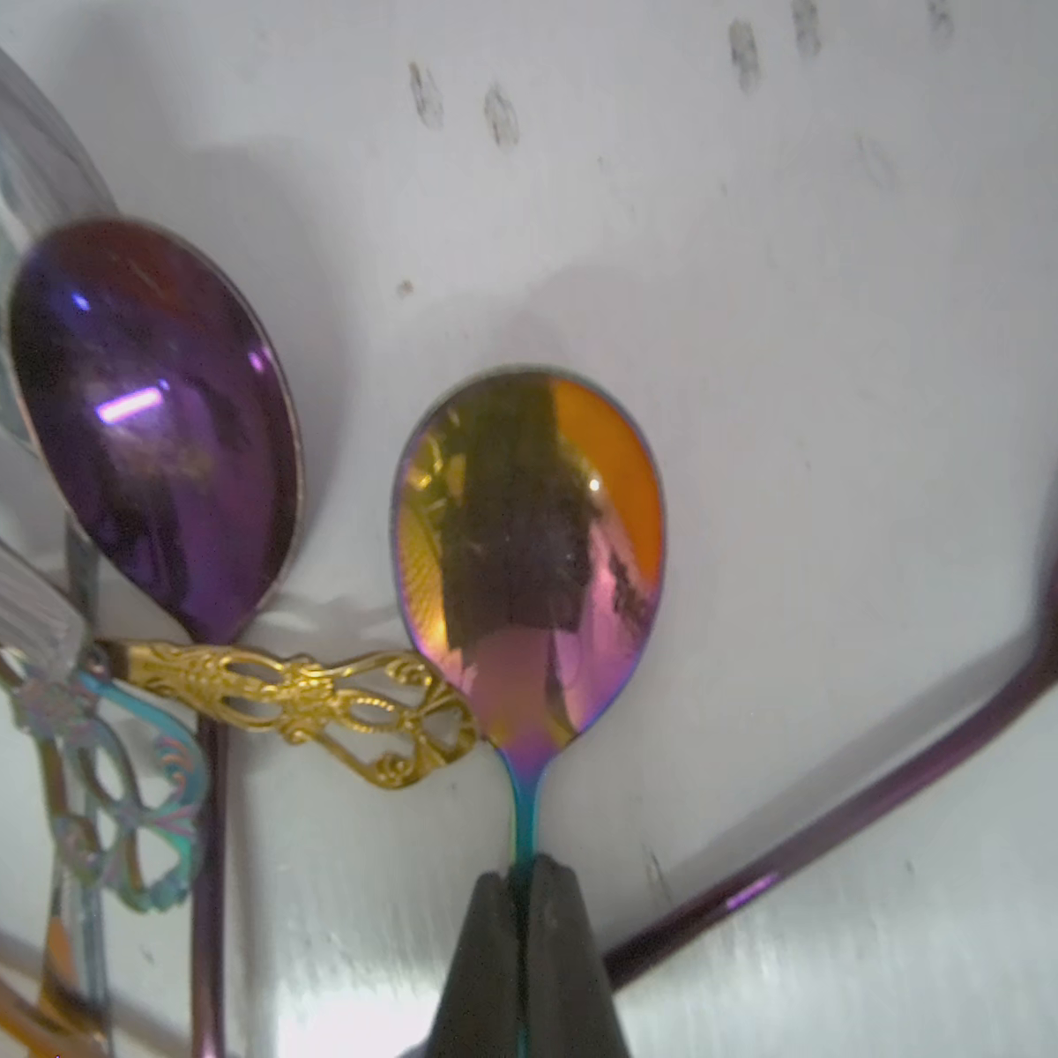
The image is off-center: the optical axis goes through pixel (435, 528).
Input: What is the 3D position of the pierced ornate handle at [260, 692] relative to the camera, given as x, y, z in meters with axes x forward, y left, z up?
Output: (0.093, 0.034, -0.021)
